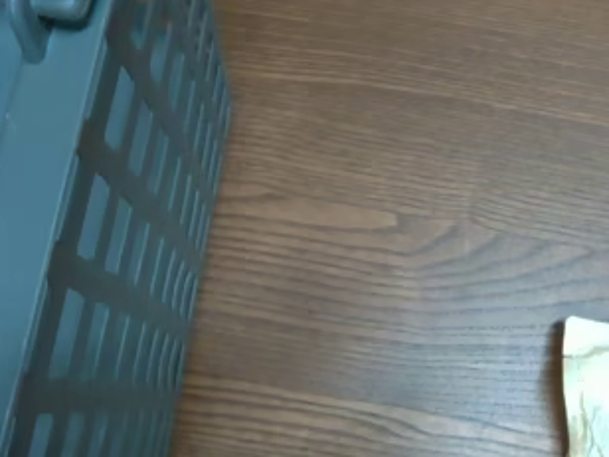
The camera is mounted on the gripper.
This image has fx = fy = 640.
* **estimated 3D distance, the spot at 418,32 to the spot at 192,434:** 302 millimetres
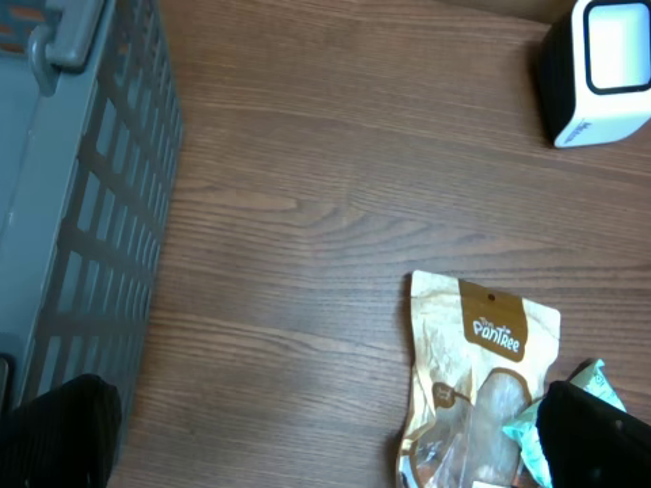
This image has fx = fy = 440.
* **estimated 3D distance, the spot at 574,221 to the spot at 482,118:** 141 millimetres
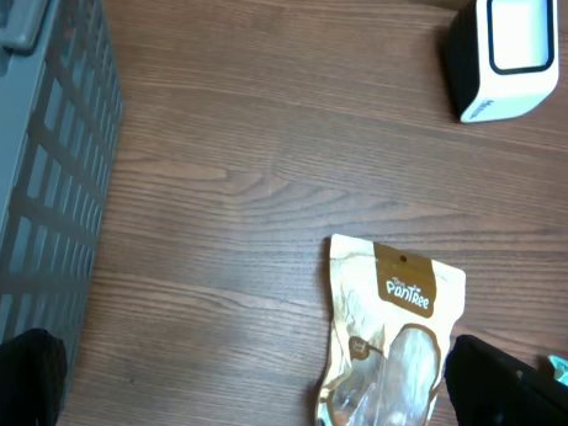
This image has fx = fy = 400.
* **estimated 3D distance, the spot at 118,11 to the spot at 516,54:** 422 millimetres
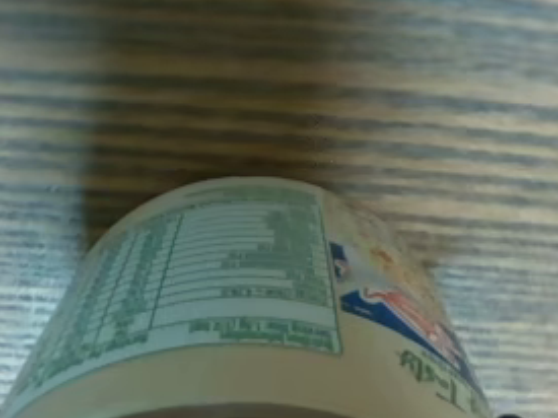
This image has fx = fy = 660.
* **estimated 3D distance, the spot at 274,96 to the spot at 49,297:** 56 millimetres
